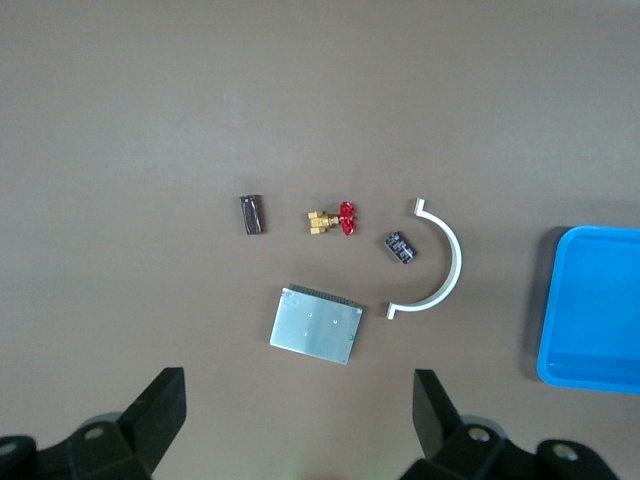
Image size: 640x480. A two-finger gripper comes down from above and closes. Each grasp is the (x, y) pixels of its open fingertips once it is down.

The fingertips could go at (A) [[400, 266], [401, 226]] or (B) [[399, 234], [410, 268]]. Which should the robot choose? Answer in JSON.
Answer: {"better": "A", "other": "finger_hits_object"}

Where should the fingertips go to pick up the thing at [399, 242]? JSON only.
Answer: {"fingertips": [[388, 256], [410, 236]]}

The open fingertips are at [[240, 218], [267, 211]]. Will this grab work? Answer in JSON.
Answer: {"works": true}

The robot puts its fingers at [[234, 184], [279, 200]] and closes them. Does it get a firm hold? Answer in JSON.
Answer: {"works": false, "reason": "slips"}

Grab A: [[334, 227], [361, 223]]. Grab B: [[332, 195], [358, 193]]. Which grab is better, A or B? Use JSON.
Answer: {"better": "A", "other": "slips"}

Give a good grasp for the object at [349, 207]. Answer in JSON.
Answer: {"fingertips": [[334, 218], [359, 216]]}

